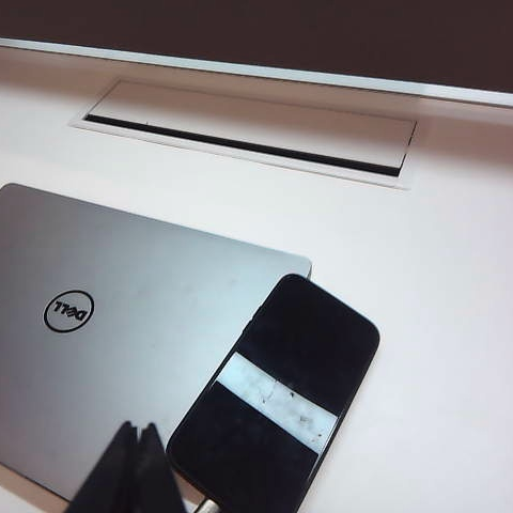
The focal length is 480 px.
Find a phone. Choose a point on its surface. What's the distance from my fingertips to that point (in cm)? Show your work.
Where the fingertips would meet: pixel (141, 444), depth ≈ 9.6 cm
Phone: pixel (282, 390), depth ≈ 30.8 cm
Forward = object depth - fingertip depth = 30.8 - 9.6 = 21.2 cm
Right of the fingertips ≈ 6.9 cm
Down from the fingertips ≈ 4.9 cm
Total distance = √(forward² + right² + down²) = √(21.2² + 6.9² + 4.9²) = 22.8 cm
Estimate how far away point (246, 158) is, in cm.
51.0
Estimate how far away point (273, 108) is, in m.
0.565
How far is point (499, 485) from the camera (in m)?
0.278
